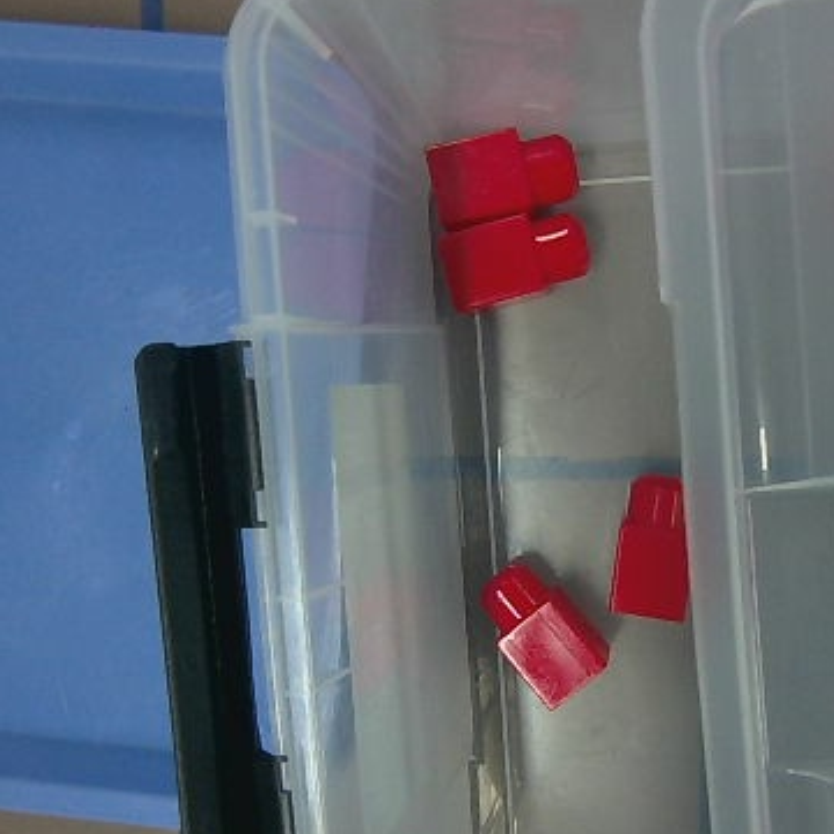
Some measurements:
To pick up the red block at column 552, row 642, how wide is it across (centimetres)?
Maybe 3.3 cm.
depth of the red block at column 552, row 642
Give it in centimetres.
About 43.8 cm.
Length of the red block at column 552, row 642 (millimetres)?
Probably 58 mm.
